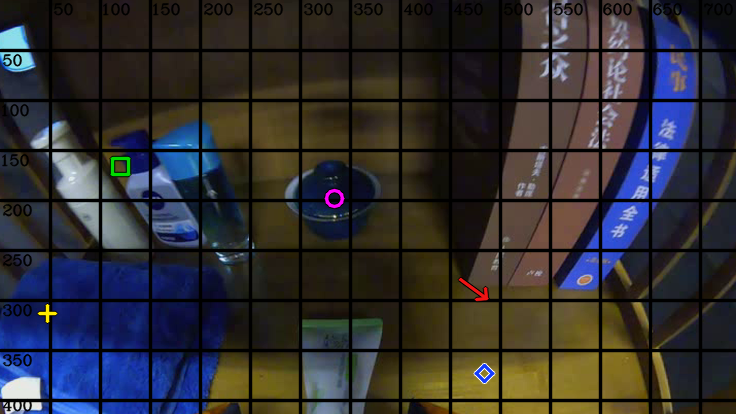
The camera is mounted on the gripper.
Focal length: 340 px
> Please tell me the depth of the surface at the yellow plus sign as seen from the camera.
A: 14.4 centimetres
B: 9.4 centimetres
A: 14.4 centimetres
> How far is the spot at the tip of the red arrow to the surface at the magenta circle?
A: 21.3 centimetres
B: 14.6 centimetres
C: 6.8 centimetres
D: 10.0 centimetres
B: 14.6 centimetres
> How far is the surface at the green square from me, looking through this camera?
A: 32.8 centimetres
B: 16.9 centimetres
A: 32.8 centimetres
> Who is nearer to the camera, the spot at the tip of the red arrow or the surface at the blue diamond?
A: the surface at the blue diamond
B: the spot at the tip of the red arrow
A: the surface at the blue diamond
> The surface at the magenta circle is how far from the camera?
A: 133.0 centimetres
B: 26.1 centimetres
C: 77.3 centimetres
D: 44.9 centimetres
B: 26.1 centimetres
